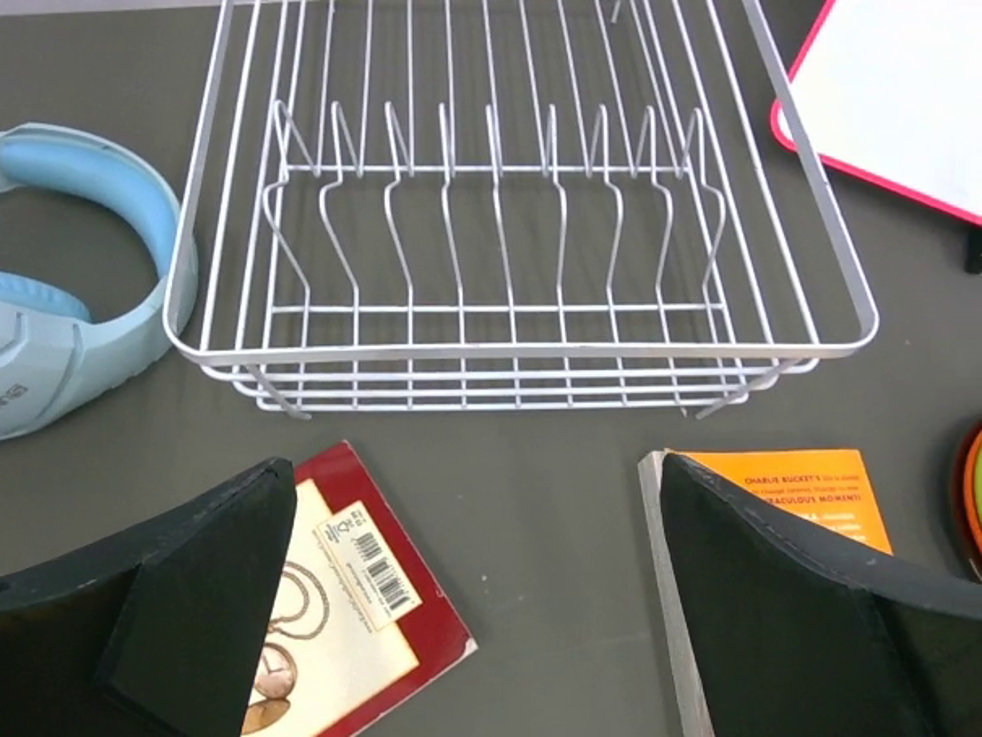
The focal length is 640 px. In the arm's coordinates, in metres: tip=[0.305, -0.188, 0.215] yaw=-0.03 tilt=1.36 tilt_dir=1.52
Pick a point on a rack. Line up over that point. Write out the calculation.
Rack: pixel (474, 203)
Where the gripper would land: (445, 603)
Error right in the picture ≈ 0.013 m
Error up in the picture ≈ 0.264 m
Picture right, in the arm's axes = (cos(yaw), sin(yaw)) = (cos(-0.03), sin(-0.03)) = (1.000, -0.030)
Picture up, in the arm's axes = (-sin(yaw), cos(yaw)) = (0.030, 1.000)
Move = error right × picture right + error up × picture up = 0.013 × (1.000, -0.030) + 0.264 × (0.030, 1.000) = (0.021, 0.264) m
Goal = tip + move = (0.305, -0.188) + (0.021, 0.264) = (0.326, 0.076) m
Length of the move = √(0.021² + 0.264²) = 0.265 m
Lined up to begin with (within 0.02 m)? 0.265 ≥ 0.02, so no
